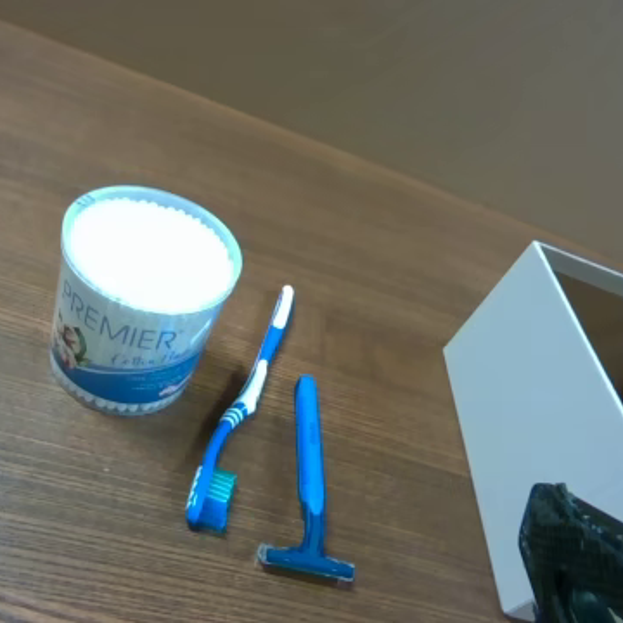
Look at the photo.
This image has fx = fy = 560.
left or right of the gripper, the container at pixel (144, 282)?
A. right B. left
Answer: B. left
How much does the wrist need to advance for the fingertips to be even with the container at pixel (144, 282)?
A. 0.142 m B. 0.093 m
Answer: A. 0.142 m
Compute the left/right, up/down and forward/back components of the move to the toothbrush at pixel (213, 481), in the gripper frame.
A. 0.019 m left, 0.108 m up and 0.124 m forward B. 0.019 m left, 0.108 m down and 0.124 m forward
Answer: B. 0.019 m left, 0.108 m down and 0.124 m forward
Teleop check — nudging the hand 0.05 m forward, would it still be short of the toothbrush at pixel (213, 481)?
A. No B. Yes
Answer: B. Yes
